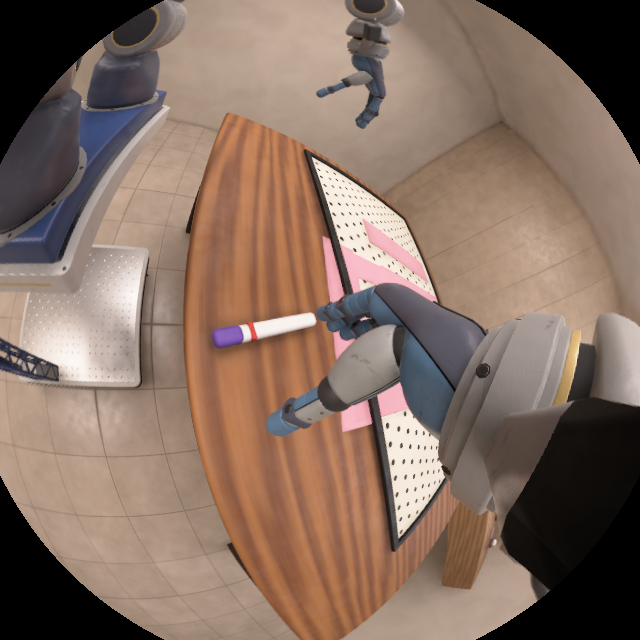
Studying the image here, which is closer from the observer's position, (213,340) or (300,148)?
(213,340)

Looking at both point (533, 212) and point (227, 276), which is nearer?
point (227, 276)

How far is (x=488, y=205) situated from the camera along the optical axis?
1.716 metres

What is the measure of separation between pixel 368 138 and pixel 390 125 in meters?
0.330

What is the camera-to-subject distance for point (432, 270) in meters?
2.355

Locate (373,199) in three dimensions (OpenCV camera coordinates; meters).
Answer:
(0.284, -0.640, 0.991)

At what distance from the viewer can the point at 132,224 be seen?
2.611 ft

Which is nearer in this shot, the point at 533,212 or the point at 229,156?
the point at 229,156

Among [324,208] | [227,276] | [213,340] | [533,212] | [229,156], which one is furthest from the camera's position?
[533,212]

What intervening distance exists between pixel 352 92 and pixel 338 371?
2.613 m

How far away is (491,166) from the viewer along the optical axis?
1.562 m

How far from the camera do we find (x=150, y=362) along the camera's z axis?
0.737 m

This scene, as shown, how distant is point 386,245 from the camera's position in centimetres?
82.9

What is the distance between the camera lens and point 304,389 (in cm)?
37.3

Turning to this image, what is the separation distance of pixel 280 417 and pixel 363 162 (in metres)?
3.073

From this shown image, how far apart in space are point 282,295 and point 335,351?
0.160m

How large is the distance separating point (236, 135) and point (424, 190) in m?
2.803

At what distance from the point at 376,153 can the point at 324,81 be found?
120.7cm

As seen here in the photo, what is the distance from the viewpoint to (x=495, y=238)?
1.714 metres

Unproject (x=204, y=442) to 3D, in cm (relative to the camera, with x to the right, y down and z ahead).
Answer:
(-16.1, 17.0, 23.4)

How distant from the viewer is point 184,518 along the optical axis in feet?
1.747

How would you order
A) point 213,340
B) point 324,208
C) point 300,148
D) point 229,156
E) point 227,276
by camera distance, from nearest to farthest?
point 213,340 < point 227,276 < point 229,156 < point 324,208 < point 300,148

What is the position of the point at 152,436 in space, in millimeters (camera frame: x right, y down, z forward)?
(-723, 503, 627)
